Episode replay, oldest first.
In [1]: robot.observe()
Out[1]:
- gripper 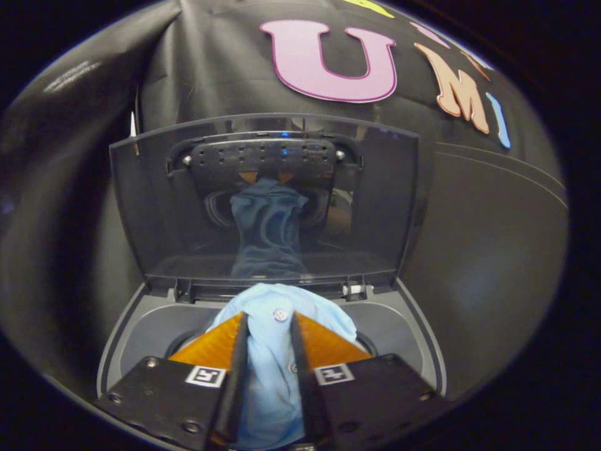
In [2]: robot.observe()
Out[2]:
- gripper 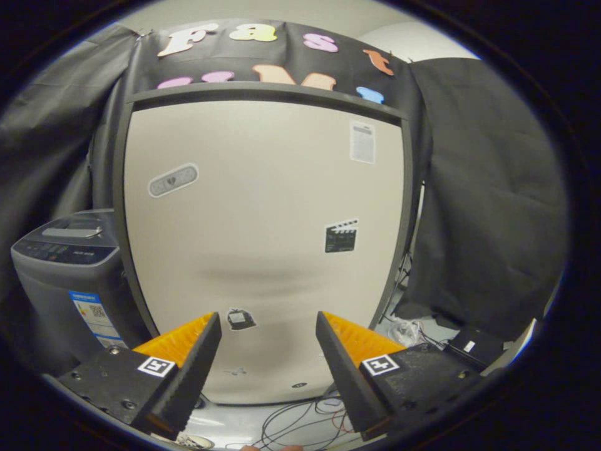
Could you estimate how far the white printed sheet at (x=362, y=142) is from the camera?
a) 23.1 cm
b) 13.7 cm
a)
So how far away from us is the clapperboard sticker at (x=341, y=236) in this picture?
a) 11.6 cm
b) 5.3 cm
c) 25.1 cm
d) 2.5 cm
c)
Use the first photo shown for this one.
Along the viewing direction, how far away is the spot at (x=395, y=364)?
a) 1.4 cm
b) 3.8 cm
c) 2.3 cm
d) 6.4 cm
d)
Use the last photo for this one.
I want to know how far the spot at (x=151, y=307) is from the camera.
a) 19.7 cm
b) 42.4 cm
a)
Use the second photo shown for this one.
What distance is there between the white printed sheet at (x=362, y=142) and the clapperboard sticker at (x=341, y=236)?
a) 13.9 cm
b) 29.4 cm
a)
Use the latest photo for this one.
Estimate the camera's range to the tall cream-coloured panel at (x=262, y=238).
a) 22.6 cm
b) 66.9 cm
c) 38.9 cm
a)
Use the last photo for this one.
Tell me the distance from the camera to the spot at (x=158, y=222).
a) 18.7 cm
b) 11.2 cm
a)
